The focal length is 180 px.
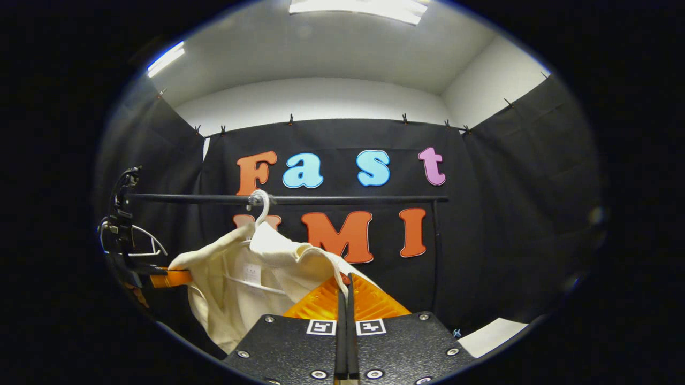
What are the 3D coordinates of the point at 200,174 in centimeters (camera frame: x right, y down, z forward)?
(-102.7, -18.3, 88.9)

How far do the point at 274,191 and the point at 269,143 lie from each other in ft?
1.25

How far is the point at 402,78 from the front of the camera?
1.94 meters

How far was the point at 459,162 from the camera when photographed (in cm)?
100.1

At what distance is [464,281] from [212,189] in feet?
5.93

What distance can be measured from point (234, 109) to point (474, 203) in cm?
275.8

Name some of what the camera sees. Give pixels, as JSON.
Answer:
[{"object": "small reddish button", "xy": [345, 278]}, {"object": "hanger", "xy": [267, 205]}]

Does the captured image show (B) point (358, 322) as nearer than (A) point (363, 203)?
Yes

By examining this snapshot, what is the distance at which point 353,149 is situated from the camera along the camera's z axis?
1012mm

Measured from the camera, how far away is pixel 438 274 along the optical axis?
1.164ft

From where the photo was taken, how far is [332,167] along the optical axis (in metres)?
0.97

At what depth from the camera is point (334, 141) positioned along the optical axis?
1.03 metres

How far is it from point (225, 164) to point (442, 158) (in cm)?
149.1

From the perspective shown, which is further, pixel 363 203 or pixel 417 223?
pixel 417 223

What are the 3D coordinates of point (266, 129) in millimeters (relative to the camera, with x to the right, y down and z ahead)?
(-546, -537, 1027)

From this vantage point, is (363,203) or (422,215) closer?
(363,203)

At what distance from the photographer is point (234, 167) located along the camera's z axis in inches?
37.14

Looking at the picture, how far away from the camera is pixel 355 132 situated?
106.1cm
